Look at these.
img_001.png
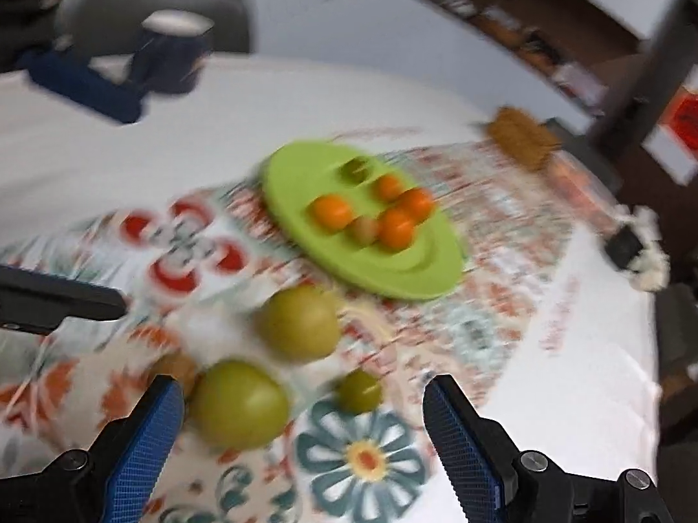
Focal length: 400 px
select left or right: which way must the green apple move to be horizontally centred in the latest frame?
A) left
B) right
B)
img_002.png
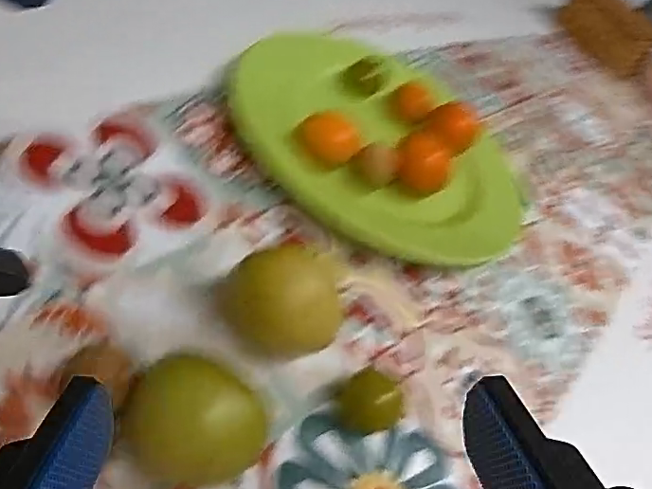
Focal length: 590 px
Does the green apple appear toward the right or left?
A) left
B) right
A)
